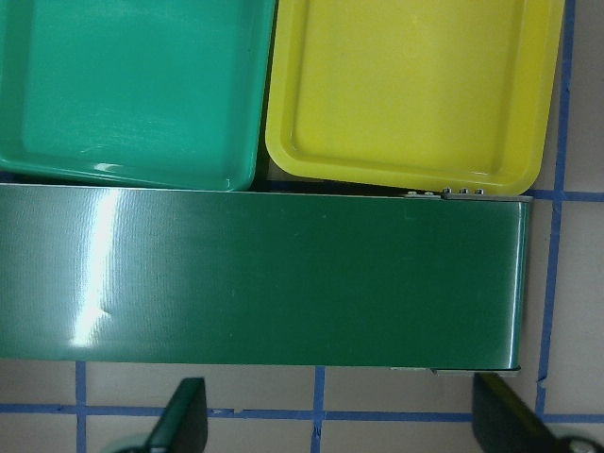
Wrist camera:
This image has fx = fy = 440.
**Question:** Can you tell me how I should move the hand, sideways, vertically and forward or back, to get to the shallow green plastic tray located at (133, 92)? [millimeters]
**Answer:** 178 mm left, 158 mm up, 284 mm forward

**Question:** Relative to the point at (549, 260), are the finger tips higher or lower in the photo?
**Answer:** lower

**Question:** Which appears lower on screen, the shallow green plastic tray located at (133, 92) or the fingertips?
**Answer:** the fingertips

